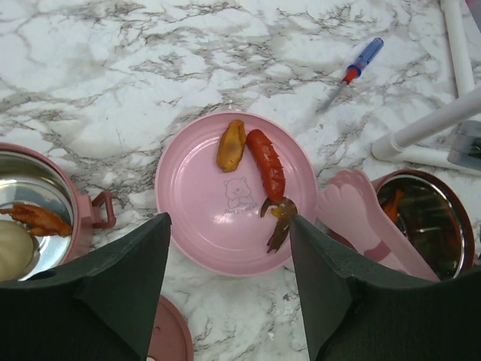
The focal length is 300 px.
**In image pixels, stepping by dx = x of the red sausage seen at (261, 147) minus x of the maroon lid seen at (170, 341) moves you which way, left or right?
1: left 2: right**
2

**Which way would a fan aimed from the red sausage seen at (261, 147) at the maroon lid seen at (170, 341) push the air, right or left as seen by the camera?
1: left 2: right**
1

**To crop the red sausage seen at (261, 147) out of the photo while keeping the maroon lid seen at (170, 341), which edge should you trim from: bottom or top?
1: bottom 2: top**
2

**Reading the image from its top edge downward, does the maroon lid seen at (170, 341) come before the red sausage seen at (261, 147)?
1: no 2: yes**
1

